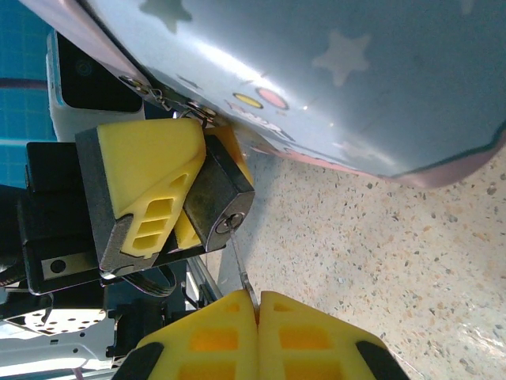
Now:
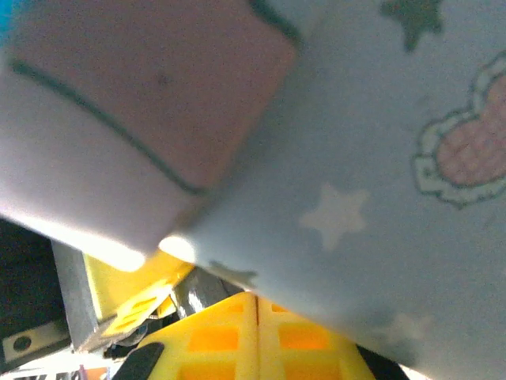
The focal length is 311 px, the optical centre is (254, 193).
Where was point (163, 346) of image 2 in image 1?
on the gripper
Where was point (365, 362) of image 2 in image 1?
on the gripper
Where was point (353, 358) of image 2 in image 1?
on the gripper
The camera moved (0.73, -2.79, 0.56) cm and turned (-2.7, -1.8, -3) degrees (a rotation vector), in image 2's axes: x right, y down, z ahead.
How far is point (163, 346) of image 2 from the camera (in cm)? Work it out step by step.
Match in image 1: it moves with the camera, so can't triangulate
Estimated depth ≈ 6.3 cm
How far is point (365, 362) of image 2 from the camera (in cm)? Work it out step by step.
Match in image 1: it moves with the camera, so can't triangulate
Estimated depth ≈ 5.7 cm
